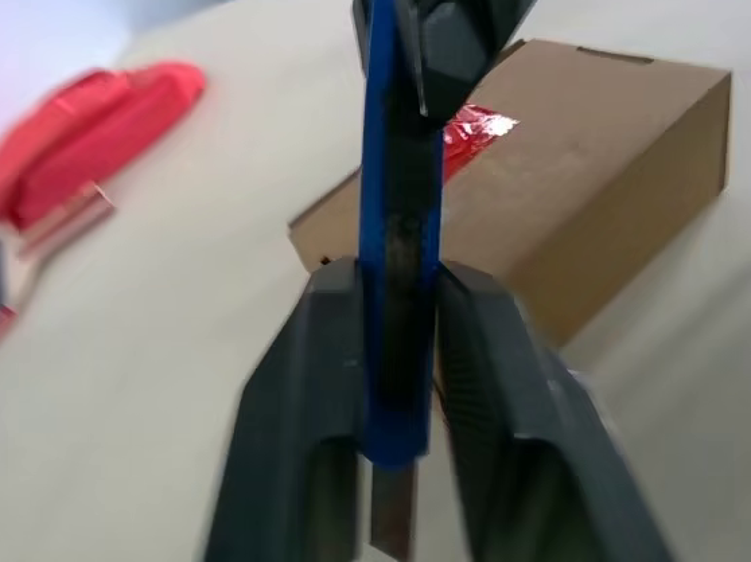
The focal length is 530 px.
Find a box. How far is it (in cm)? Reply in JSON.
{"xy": [610, 162], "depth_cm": 16.5}
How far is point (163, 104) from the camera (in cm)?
51.6
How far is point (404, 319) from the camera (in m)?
0.088
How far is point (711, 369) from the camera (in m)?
0.163
